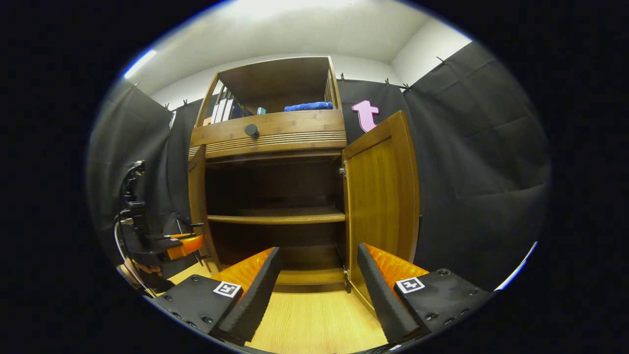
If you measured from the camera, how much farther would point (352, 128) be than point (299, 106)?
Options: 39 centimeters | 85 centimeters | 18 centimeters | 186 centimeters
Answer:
39 centimeters
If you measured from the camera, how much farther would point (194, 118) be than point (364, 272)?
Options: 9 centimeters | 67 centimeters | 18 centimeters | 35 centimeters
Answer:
67 centimeters
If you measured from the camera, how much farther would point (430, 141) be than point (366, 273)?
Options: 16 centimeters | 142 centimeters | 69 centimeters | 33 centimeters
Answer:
69 centimeters
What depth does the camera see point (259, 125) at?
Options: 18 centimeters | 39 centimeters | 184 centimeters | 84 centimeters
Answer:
39 centimeters
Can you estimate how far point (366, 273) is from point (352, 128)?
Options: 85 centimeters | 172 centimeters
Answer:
85 centimeters
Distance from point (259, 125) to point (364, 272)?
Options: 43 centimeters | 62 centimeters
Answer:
43 centimeters
